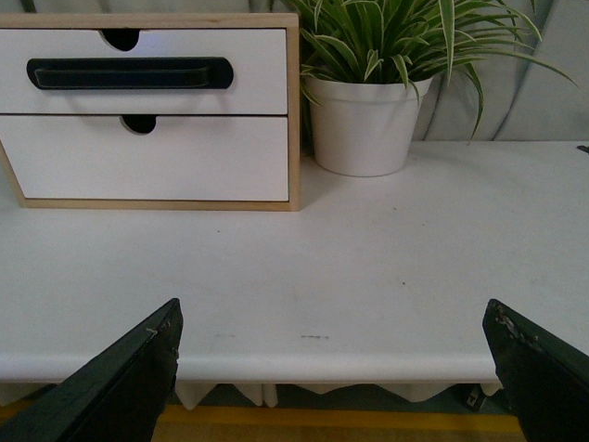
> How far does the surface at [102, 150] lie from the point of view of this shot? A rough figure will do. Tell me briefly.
About 0.41 meters from the camera.
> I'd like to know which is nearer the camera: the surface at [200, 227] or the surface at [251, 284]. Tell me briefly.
It looks like the surface at [251, 284] is nearer.
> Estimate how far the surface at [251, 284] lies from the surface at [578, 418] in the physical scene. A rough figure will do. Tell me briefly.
About 0.29 meters.
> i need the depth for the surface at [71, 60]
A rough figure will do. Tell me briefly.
Looks like 0.36 meters.
